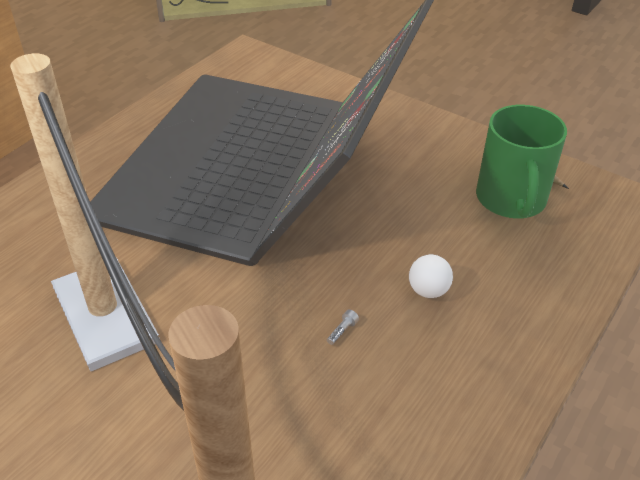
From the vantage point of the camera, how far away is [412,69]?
2.272 m

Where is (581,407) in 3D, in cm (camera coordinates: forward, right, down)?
(140.8, 49.4, 31.6)

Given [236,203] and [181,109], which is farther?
[181,109]

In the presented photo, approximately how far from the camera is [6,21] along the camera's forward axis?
179.4cm

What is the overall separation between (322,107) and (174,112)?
0.622ft

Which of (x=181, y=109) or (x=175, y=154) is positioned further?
(x=181, y=109)

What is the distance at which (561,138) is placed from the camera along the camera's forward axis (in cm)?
77.7

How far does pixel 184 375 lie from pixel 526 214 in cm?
54.2

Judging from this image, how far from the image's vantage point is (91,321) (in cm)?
70.0

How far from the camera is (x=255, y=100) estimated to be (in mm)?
973

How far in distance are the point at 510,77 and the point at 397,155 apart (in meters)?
1.466

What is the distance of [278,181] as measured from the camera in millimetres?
854

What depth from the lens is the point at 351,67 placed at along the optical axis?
2.278 meters

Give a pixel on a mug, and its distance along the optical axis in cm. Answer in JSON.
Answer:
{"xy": [518, 162], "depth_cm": 77.9}

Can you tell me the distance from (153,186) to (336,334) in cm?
29.4

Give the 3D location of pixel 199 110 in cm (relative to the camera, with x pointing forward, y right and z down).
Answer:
(95.7, -15.5, -16.6)

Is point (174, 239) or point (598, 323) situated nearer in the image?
point (598, 323)

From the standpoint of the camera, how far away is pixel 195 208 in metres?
0.819

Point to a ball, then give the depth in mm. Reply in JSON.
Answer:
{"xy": [430, 276], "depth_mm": 715}
